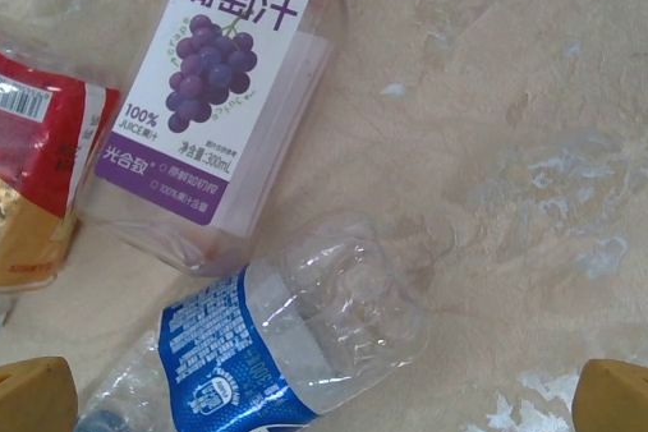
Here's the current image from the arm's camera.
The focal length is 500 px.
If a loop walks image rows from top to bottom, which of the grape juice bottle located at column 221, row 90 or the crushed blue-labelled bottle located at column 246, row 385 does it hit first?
the grape juice bottle
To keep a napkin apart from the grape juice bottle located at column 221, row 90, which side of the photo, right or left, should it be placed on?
right
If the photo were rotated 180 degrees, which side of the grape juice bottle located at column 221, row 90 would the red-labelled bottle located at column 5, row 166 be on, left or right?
right
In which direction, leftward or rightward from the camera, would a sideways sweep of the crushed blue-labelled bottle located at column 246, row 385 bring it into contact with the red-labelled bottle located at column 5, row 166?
leftward
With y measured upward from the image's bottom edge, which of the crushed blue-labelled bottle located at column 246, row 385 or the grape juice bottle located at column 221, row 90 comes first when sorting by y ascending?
the crushed blue-labelled bottle
